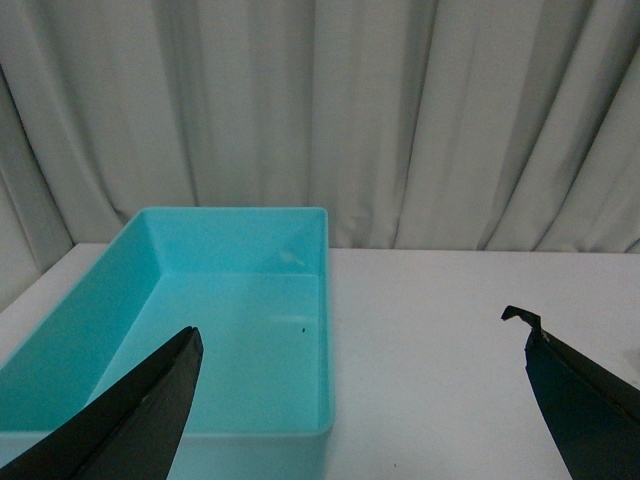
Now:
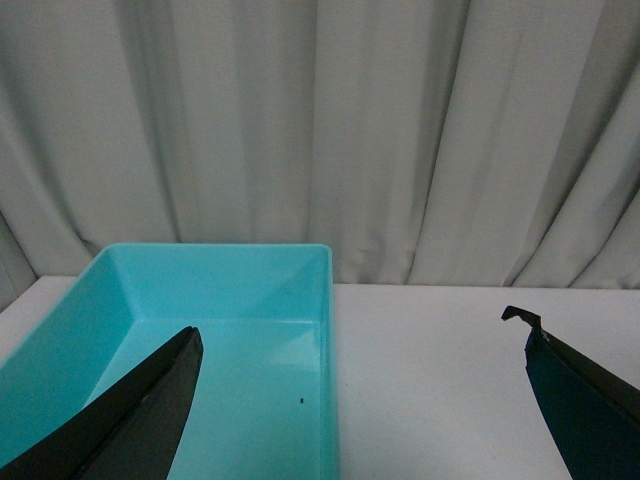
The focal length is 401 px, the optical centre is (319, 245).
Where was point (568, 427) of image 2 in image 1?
on the gripper
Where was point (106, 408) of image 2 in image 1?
on the gripper
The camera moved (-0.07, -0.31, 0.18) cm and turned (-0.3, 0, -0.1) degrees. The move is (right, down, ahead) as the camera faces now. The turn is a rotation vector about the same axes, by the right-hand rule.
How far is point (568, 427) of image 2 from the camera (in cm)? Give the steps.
Match in image 1: it moves with the camera, so can't triangulate
Depth: about 8.5 cm
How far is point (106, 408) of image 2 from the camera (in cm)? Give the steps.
Match in image 1: it moves with the camera, so can't triangulate
Depth: about 7.0 cm
